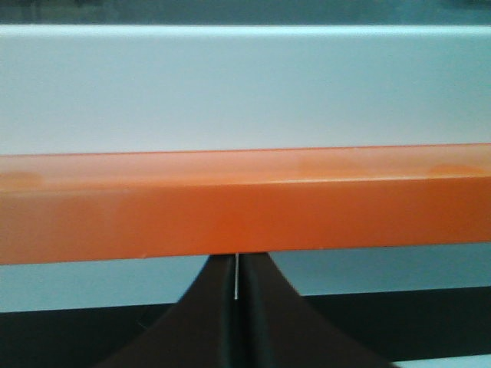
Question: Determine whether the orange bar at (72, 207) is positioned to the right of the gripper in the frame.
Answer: No.

